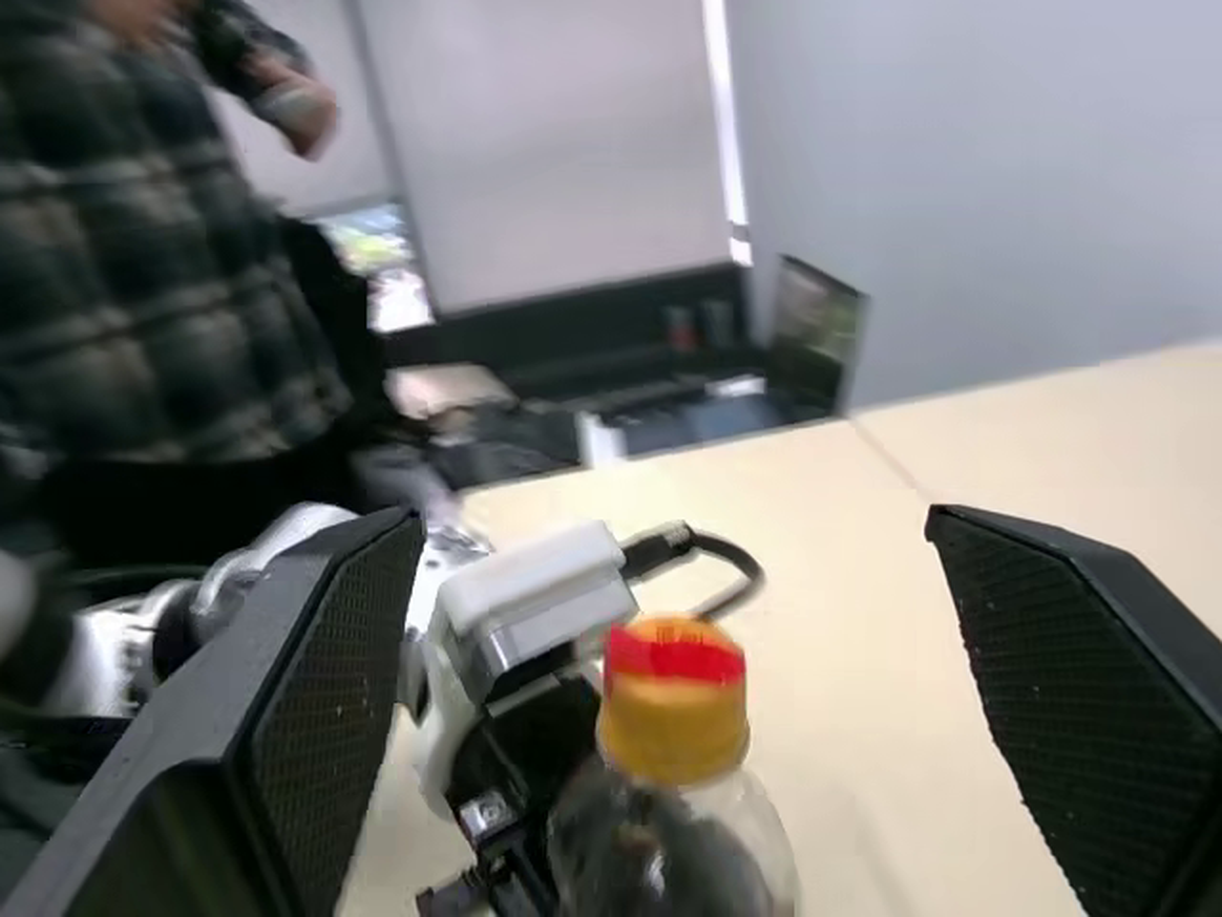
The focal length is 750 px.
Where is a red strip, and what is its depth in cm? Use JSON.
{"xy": [625, 663], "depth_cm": 14.4}
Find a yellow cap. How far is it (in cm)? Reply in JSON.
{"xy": [673, 717], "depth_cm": 14.0}
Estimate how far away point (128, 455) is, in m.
0.703
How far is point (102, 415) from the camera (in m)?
0.685
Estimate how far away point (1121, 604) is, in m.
0.068
